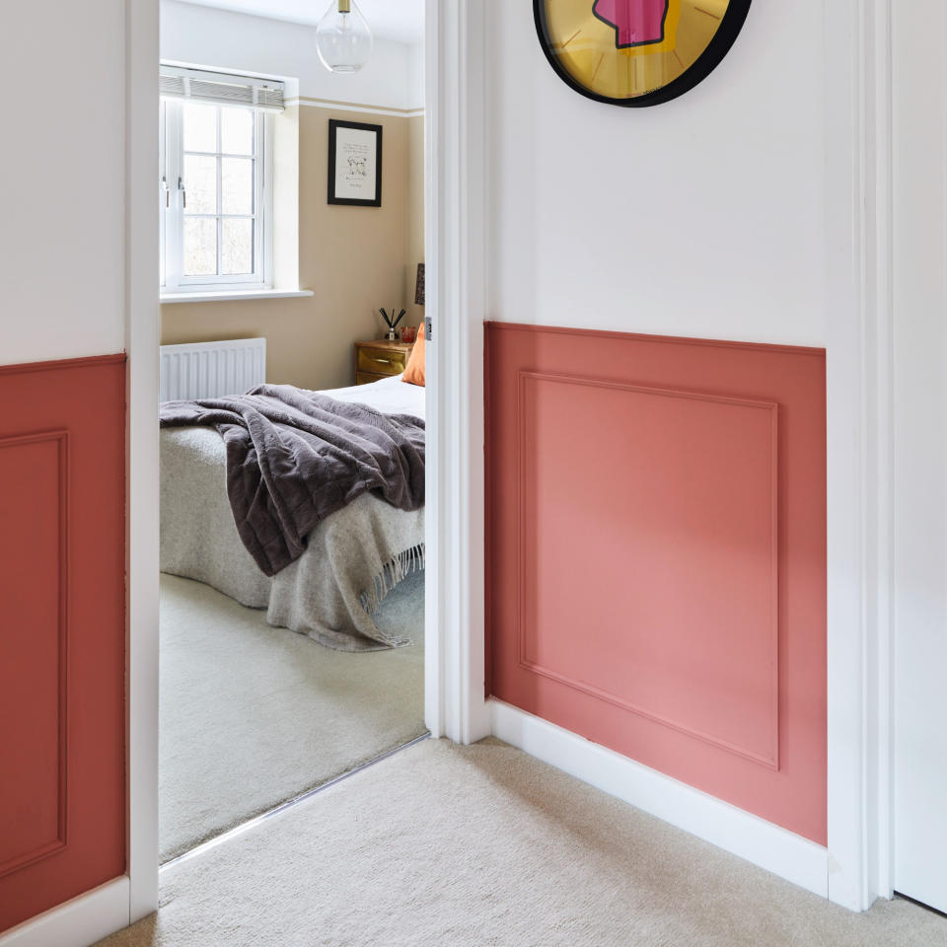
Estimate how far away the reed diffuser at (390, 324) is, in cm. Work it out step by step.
Edges: (393, 308), (393, 340)
Actual size ≈ 20.5 cm
Apparent size = 340 - 308 = 32 px
Focal length ≈ 980 px
Depth = focal length · actual size / apparent size = 980 · 20.5 / 32 = 627.8 cm
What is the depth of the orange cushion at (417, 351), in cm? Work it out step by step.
Edges: (423, 322), (423, 387)
Actual size ≈ 32.9 cm
Apparent size = 387 - 322 = 65 px
Depth = focal length · actual size / apparent size = 980 · 32.9 / 65 = 496.0 cm
